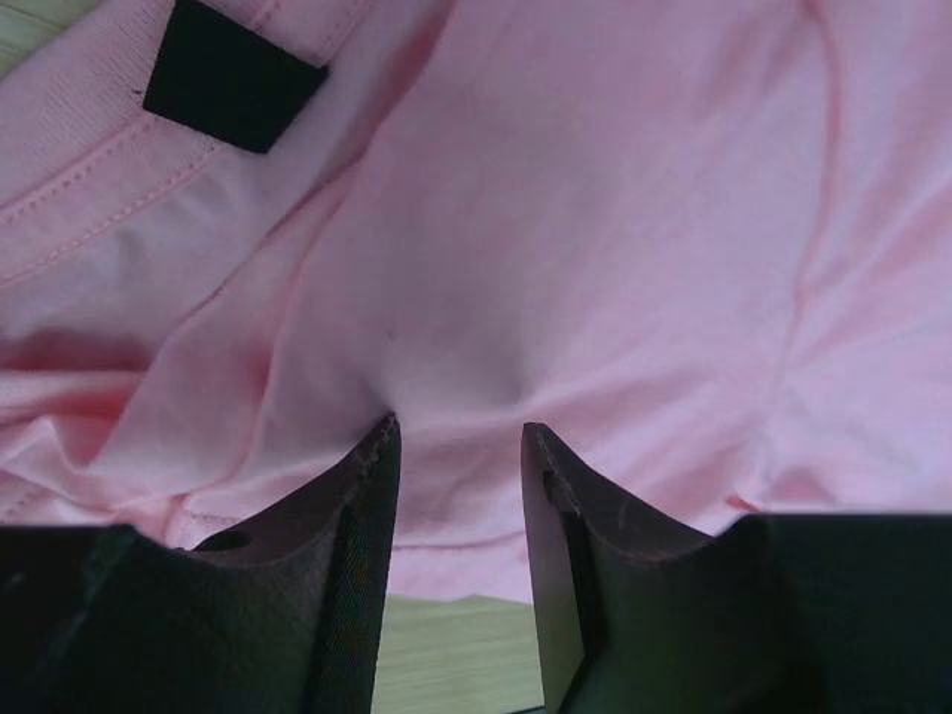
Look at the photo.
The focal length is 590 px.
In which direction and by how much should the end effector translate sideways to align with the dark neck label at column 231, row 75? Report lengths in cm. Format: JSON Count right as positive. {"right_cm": -3.2}
